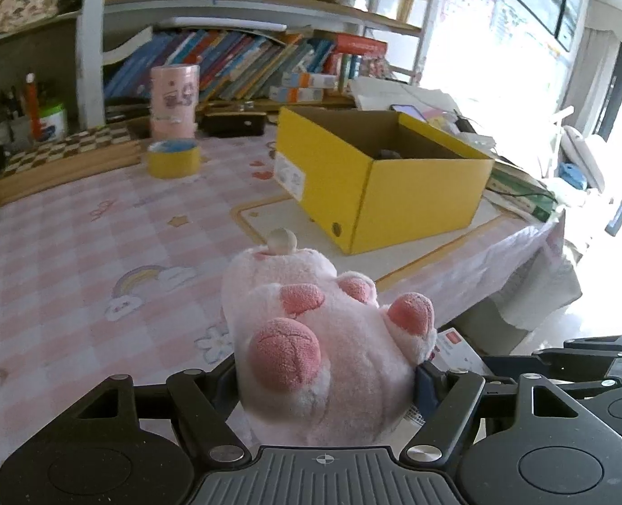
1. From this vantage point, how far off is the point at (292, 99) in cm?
82.1
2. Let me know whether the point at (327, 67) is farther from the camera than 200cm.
no
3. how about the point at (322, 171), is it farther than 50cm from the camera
no
